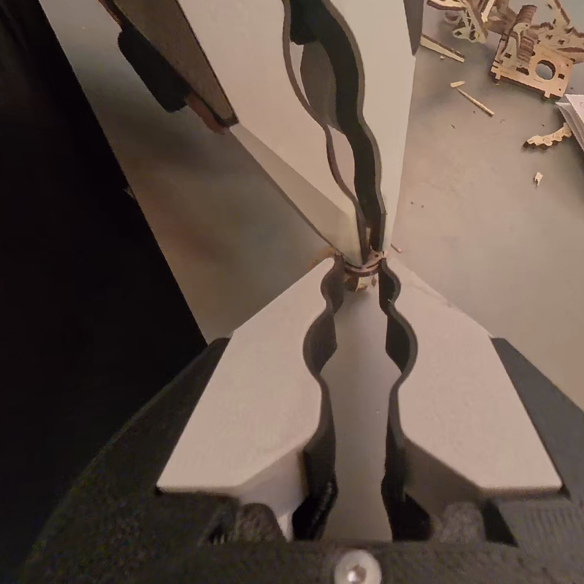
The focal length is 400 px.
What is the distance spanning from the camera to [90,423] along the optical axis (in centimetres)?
18.0

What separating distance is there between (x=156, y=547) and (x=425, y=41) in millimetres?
278

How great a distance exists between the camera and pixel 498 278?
0.584 ft

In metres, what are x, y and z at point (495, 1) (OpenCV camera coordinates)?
(0.115, -0.160, 0.206)

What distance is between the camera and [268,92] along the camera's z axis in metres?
0.11

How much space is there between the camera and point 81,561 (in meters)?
0.06

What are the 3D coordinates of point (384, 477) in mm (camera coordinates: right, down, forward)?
(37, 70, 144)

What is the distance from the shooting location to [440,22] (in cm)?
25.0

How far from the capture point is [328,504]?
0.463 feet

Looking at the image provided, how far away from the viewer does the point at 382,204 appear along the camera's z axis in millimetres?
133

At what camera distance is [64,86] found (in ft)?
0.72

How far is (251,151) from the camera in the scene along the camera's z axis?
0.390 ft

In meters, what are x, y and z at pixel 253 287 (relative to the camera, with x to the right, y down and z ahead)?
(-0.013, -0.001, 0.175)
